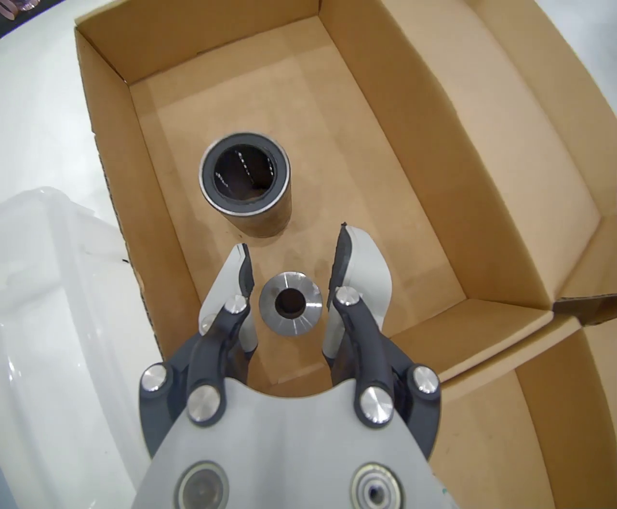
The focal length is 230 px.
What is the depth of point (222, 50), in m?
0.212
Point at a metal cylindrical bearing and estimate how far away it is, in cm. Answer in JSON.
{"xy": [245, 172], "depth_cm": 14.5}
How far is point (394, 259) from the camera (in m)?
0.187
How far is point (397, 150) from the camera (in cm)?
19.3
